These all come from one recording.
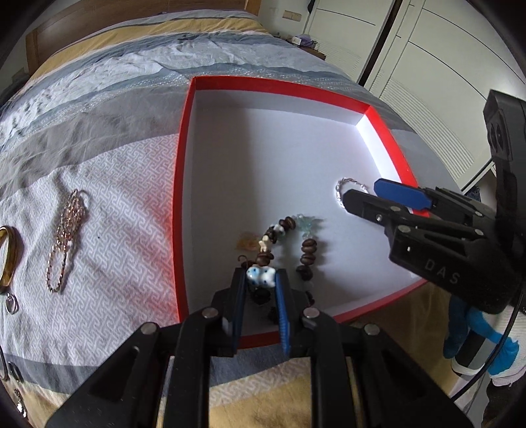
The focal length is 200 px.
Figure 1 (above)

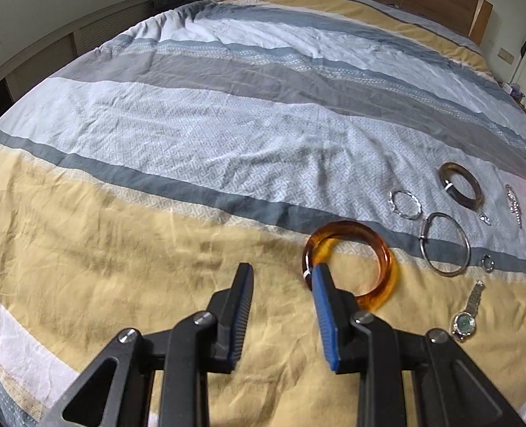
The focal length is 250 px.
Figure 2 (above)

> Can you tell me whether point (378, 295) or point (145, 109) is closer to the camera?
point (378, 295)
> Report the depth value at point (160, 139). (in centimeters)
27.1
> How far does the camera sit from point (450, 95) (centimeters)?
46.5
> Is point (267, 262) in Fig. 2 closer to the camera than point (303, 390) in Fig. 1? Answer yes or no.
no
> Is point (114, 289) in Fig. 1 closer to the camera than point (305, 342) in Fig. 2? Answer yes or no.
yes
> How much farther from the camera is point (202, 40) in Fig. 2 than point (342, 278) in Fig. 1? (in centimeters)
38.6
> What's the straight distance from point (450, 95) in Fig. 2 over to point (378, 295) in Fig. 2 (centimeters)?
60.2
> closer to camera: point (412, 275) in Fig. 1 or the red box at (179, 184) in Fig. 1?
red box at (179, 184) in Fig. 1
